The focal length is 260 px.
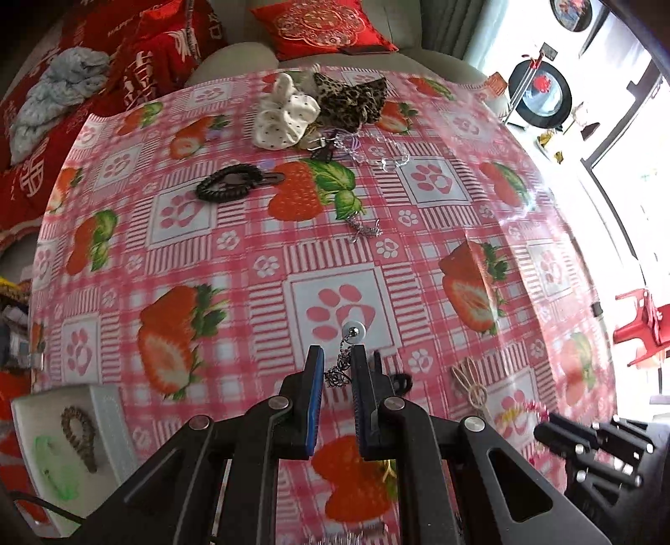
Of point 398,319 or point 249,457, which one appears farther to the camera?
point 398,319

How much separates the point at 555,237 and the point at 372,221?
26.2 centimetres

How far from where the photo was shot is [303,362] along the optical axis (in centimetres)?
17.1

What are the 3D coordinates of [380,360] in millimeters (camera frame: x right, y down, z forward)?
(30, 52, 175)

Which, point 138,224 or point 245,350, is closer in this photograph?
point 245,350

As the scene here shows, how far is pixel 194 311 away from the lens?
173 mm

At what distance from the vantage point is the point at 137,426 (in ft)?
0.441

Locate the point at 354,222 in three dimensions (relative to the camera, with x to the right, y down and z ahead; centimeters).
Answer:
(1.4, -5.4, 21.3)

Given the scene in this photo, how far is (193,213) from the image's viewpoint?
0.203 meters

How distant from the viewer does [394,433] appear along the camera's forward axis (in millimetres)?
66

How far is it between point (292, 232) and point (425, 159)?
0.578 feet

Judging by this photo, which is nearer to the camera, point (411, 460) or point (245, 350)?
point (411, 460)

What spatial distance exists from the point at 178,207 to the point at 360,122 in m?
0.209

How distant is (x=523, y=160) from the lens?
0.297 metres

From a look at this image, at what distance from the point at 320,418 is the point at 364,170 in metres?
0.223

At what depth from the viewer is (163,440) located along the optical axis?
135 mm

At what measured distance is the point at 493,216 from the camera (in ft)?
0.778
